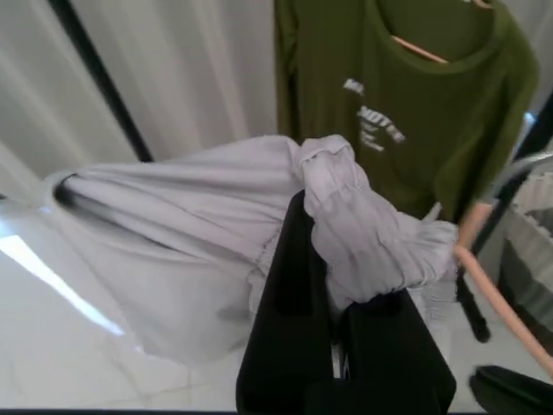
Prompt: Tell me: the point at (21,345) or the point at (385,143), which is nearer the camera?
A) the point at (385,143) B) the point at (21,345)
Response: A

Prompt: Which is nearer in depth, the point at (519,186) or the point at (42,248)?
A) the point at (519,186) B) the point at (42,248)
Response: A

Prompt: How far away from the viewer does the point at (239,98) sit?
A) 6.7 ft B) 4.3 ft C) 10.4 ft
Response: B

